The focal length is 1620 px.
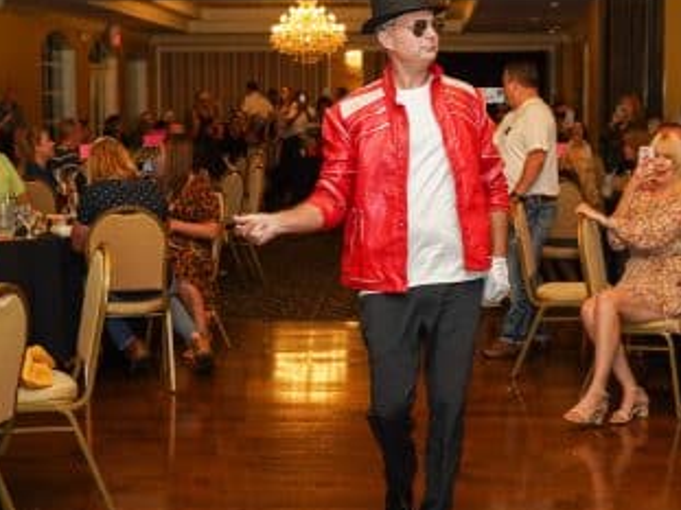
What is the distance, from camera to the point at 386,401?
186 inches

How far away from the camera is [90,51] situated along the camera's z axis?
2365 centimetres

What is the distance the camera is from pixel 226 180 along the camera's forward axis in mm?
11960

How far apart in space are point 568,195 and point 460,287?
17.4 ft

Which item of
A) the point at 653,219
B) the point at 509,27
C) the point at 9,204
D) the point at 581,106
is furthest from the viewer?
the point at 509,27

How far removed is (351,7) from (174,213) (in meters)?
16.1

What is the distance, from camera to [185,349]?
848 centimetres

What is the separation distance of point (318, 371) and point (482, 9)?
557 inches

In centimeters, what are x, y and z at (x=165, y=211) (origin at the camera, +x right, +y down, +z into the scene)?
(-86, -21, 805)

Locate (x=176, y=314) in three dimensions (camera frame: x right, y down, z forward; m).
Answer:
(-0.84, 0.30, 8.37)

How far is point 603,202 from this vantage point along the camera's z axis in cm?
1167

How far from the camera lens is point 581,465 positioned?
6027 mm

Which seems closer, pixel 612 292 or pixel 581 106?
pixel 612 292

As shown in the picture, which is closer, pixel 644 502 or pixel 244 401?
pixel 644 502

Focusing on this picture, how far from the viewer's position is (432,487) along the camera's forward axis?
470cm

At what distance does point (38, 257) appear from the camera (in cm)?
762

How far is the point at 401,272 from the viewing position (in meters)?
4.59

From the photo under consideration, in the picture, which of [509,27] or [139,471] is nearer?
[139,471]

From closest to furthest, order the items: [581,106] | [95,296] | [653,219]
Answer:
1. [95,296]
2. [653,219]
3. [581,106]

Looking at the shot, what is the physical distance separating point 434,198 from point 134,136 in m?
14.1

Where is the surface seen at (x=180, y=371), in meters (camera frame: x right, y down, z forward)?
(-0.82, 0.60, 8.38)

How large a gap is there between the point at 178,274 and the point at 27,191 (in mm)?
2281

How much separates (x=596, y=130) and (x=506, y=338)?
7.65 metres
